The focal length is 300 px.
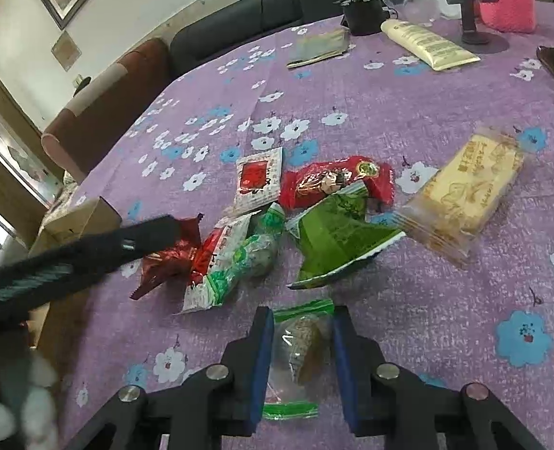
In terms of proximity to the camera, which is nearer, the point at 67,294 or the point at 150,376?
the point at 67,294

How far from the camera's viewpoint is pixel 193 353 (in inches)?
5.88

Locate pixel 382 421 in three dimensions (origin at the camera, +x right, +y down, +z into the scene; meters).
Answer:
(0.026, 0.050, 0.059)

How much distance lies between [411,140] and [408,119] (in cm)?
2.5

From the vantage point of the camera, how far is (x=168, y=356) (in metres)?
0.16

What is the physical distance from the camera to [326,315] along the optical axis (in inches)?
4.57

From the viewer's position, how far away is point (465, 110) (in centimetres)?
16.6

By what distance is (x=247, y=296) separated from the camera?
0.516 feet

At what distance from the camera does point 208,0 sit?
1.30 metres

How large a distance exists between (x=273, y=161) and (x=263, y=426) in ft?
0.56

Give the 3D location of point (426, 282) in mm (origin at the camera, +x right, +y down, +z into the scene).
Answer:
(66, 25, 117)

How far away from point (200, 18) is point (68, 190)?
1.84 metres

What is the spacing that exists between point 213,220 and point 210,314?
0.07 metres

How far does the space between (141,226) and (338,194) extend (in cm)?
10.3

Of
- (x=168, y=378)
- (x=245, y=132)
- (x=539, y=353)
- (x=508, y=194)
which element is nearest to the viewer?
(x=539, y=353)

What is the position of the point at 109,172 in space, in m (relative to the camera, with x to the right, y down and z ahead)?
(-0.276, -0.088, 0.422)

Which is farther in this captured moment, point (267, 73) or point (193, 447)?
point (267, 73)

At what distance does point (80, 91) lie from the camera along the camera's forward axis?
114.3 cm

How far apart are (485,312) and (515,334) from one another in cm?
1.7

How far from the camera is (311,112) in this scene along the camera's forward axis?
246 mm

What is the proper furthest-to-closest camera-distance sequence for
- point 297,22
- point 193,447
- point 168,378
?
point 297,22 → point 168,378 → point 193,447

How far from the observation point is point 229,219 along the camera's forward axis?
0.18 metres

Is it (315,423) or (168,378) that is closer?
(315,423)
